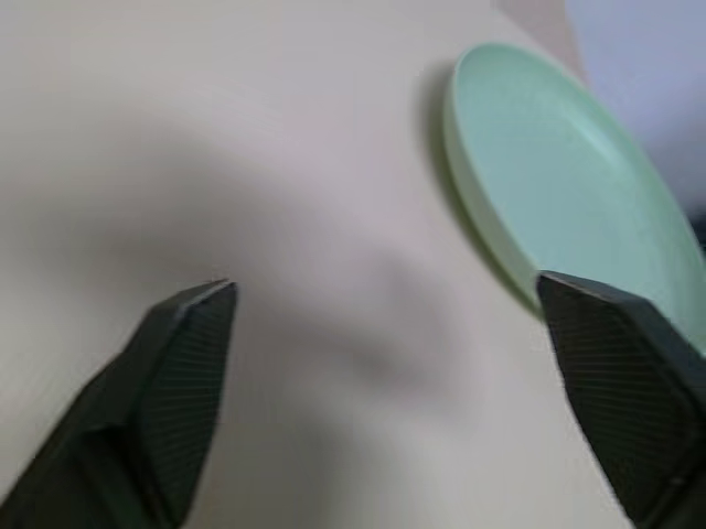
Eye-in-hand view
Prompt: How far into the scene is the spot at pixel <258, 208>, counting from the camera?
Response: 13.9 centimeters

Prompt: Say whether the spot at pixel <193, 168> sits closer to the lens than the spot at pixel <203, 309> does. Write 1 for yes and 0 for no.
Response: 0

Prompt: How far would I have to move to get from the spot at pixel <224, 182> to the spot at pixel <570, 303> in a straight line?
Response: 10.4 centimeters

Prompt: Say the depth of the spot at pixel <252, 186>.
Response: 14.3 centimeters

Prompt: From where this photo was taken, how far away is the spot at pixel <167, 213>?
Response: 12.3 centimeters

Prompt: Estimate depth: the spot at pixel <224, 182>.
Response: 13.8 centimeters

